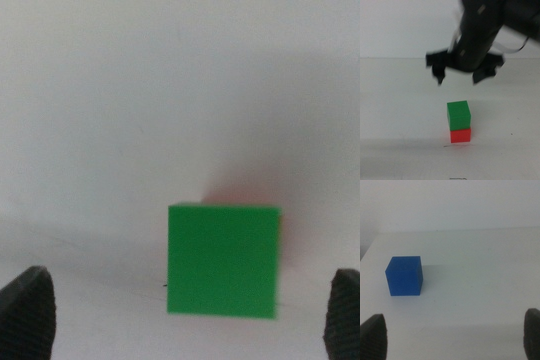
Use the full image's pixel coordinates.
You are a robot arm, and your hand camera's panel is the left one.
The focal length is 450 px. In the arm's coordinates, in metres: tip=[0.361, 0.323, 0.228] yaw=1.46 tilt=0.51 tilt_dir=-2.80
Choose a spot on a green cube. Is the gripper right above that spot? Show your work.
Green cube: pixel (223, 259)
Going straight down, the gripper lands at: (229, 266)
Offset right in the picture ≈ -0.002 m
Offset up in the picture ≈ 0.004 m
Picture right, in the arm's axes = (cos(yaw), sin(yaw)) = (cos(1.46), sin(1.46)) = (0.111, 0.994)
Picture up, in the arm's axes = (-sin(yaw), cos(yaw)) = (-0.994, 0.111)
Move = offset right × picture right + offset up × picture up = -0.002 × (0.111, 0.994) + 0.004 × (-0.994, 0.111) = (-0.004, -0.002) m
Goal = tip + move = (0.361, 0.323) + (-0.004, -0.002) = (0.357, 0.321) m
Distance to move = √((-0.004)² + (-0.002)²) = 0.004 m
Lined up (within 0.02 m)? 0.004 < 0.02, so yes
